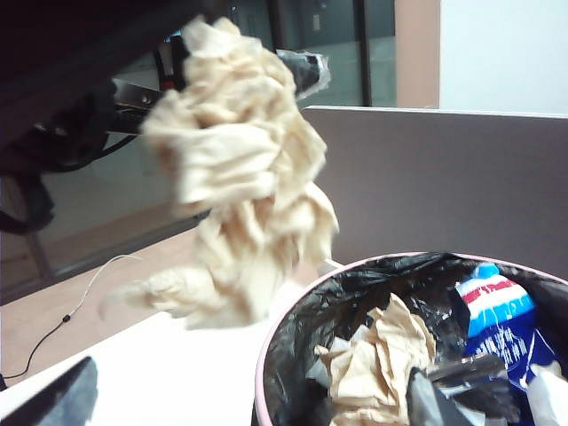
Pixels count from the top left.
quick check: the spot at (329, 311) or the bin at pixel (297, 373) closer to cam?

Of the spot at (329, 311) and the bin at pixel (297, 373), nearest the camera position is the bin at pixel (297, 373).

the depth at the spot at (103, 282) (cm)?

Relative to the camera, the spot at (103, 282) sits at a depth of 250.2 cm.

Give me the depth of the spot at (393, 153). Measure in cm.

The spot at (393, 153) sits 62.7 cm from the camera.

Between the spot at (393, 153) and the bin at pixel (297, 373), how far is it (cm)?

Taking depth into account, the bin at pixel (297, 373) and the spot at (393, 153) are 43.1 cm apart.

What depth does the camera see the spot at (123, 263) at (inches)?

Looking through the camera, the spot at (123, 263) is about 107.9 in away.

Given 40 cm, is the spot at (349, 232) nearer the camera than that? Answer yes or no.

No.

